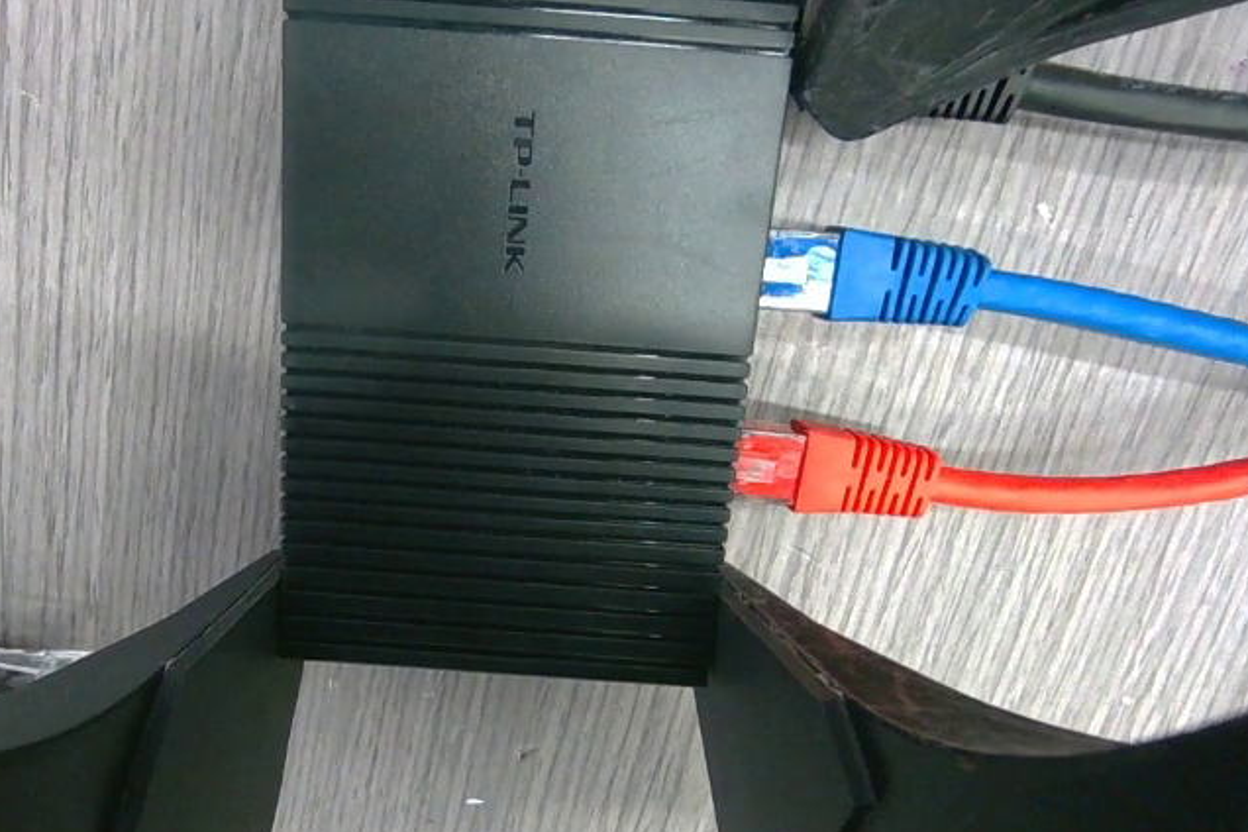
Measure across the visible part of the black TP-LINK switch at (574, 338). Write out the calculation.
Physical span ~ 6.4 cm
Edges: (280, 335), (753, 341)
Apparent span = sqrt((753 - 280)**2 + (341 - 335)**2) = 473 px
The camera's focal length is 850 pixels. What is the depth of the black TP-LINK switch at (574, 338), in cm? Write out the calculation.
Depth = focal length * physical span / apparent span = 850 * 6.4 / 473 = 11.5 cm
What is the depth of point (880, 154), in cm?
13.3
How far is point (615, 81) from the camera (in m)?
0.105
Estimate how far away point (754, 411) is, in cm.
14.5
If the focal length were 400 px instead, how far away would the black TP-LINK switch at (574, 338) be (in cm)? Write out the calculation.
Depth = focal length * physical span / apparent span = 400 * 6.4 / 473 = 5.4 cm
